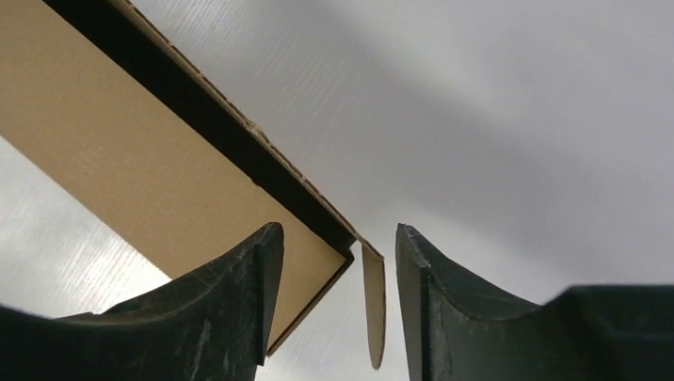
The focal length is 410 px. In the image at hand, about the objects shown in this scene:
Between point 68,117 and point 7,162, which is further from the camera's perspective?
point 7,162

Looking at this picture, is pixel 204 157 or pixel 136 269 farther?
pixel 136 269

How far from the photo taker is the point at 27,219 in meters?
0.362

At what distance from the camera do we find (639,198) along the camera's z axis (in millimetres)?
392

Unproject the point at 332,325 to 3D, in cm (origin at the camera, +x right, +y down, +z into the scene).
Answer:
(-0.3, 12.3, 37.4)

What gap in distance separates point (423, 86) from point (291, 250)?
25.3 cm

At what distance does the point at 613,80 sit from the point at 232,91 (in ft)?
1.219

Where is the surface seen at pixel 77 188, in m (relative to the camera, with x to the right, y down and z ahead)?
(-0.115, -0.001, 0.185)

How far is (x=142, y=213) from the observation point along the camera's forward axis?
0.185 m

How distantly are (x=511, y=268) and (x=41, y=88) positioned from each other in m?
0.377

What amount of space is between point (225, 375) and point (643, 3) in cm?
51.0

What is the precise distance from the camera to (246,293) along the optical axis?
10.2cm

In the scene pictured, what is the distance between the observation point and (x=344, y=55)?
377 mm

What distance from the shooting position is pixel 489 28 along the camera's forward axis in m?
0.385

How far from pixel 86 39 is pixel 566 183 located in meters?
0.397

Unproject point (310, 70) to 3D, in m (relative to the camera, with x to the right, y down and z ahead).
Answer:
(-0.024, -0.111, 0.375)

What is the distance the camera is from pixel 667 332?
31mm

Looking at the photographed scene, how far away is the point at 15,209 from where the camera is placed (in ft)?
1.184

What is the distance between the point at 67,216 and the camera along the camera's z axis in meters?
0.363

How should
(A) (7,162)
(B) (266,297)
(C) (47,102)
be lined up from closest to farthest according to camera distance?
(B) (266,297)
(C) (47,102)
(A) (7,162)

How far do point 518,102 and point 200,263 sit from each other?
1.088 feet

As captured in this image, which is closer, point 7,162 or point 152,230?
point 152,230

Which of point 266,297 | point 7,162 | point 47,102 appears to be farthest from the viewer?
point 7,162
